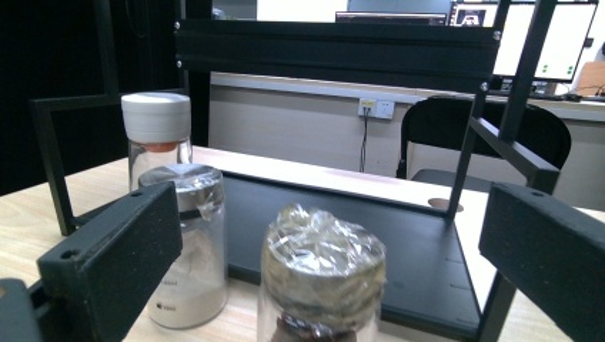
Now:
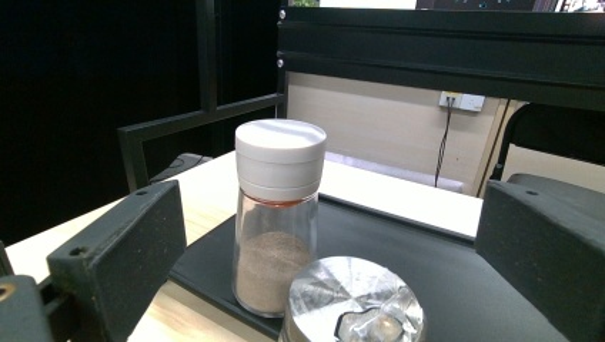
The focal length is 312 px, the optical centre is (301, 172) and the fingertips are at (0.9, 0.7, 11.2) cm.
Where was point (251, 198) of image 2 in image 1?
[136, 144]
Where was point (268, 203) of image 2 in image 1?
[149, 144]
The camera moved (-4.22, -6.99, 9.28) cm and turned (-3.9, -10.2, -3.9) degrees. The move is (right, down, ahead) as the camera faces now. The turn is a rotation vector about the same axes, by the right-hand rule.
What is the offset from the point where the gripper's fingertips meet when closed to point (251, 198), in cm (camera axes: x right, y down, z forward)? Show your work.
Match in image 1: (136, 144)
Lens distortion: small
Without the rotation = (136, 144) rotated by (3.9, 10.2, 3.9) degrees = (203, 117)
Shift in y = 117 - 198 = -81 px
Pixels from centre = 117 - 172 = -55 px
Depth = (focal length * move down - pixels from centre * move ahead) / shift = (312 * (-6.99) - (-55) * 9.28) / (-81) = (-2180.88 - (-510.4)) / (-81) = -1670.48 / (-81) = 20.6 cm
Right of the camera = (x - centre x) * depth / focal length = (251 - 301) * 20.6 / 312 = -3.3 cm
Down from the camera = (y - centre y) * depth / focal length = (198 - 172) * 20.6 / 312 = 1.7 cm
Offset = (right, down, depth) - fingertips = (-3.3, 1.7, 20.6) - (0.9, 0.7, 11.2) = (-4.2, 1.0, 9.4) cm
Between the fingers? no
